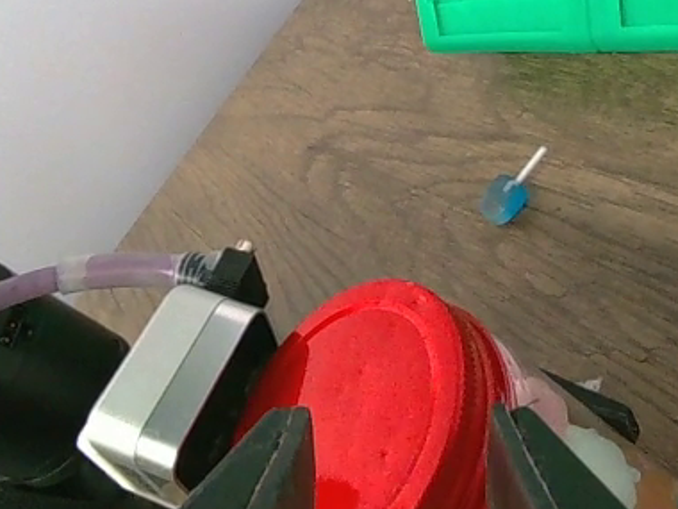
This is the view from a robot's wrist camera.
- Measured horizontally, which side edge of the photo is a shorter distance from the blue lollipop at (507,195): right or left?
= right
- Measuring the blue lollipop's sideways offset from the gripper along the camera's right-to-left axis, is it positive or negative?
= negative
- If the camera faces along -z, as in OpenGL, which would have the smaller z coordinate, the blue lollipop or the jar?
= the blue lollipop
